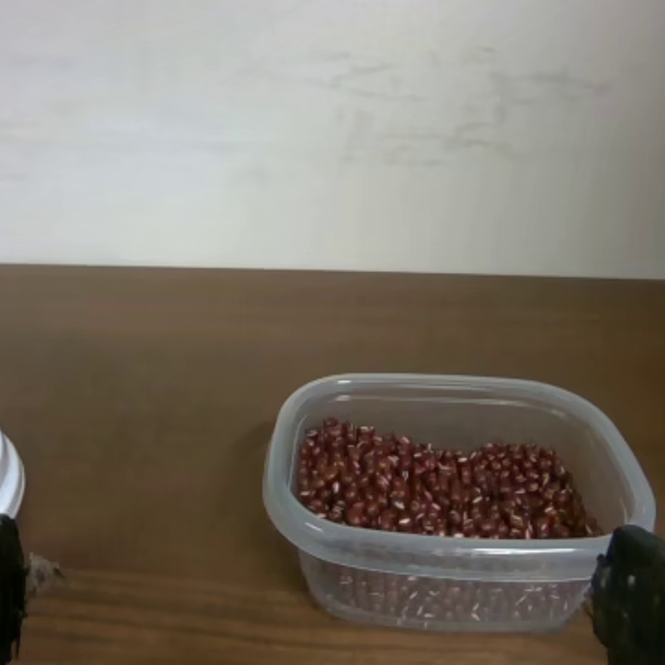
How far apart sideways are the gripper tips and the beans at [444, 490], and in what direction in cm? 5.8 centimeters to the right.
If we only count the gripper's forward direction, how far is the beans at [444, 490] from the fingertips in cm? Approximately 15.3 centimeters.
